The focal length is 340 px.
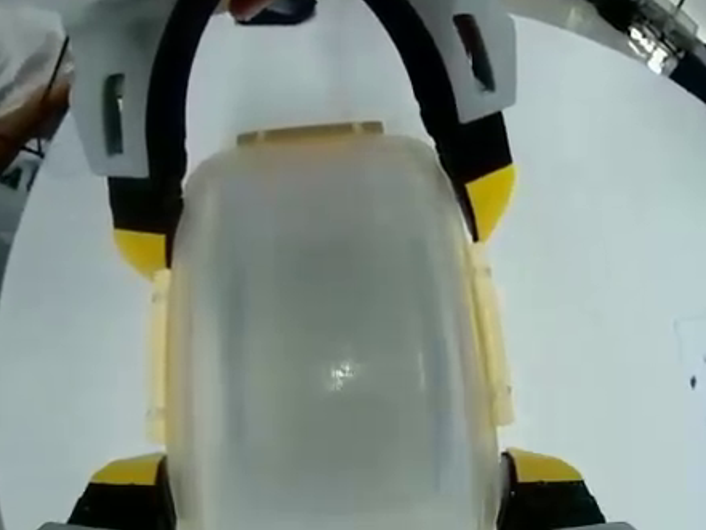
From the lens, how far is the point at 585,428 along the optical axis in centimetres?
15.1

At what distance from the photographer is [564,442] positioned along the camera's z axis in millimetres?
148

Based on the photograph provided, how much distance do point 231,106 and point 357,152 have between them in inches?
5.68

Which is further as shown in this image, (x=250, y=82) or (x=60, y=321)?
(x=250, y=82)

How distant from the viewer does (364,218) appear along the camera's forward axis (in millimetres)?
163

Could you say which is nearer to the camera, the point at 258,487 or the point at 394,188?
the point at 258,487

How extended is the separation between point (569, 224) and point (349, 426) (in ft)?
0.649

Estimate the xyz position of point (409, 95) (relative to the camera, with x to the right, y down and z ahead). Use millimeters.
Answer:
(46, -138, 248)

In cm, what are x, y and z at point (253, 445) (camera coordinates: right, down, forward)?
(-4.1, 7.5, 12.3)

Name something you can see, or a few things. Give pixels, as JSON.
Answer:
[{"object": "container", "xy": [328, 367]}]

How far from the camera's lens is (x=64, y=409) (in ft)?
0.475

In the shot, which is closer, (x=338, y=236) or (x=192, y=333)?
(x=192, y=333)

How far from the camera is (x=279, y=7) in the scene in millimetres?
293

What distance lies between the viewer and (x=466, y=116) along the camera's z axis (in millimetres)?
90

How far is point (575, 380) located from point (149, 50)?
23.9 centimetres

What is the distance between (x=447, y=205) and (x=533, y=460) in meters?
0.118

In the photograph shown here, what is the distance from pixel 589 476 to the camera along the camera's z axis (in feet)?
0.453

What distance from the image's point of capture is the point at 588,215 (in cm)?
21.0
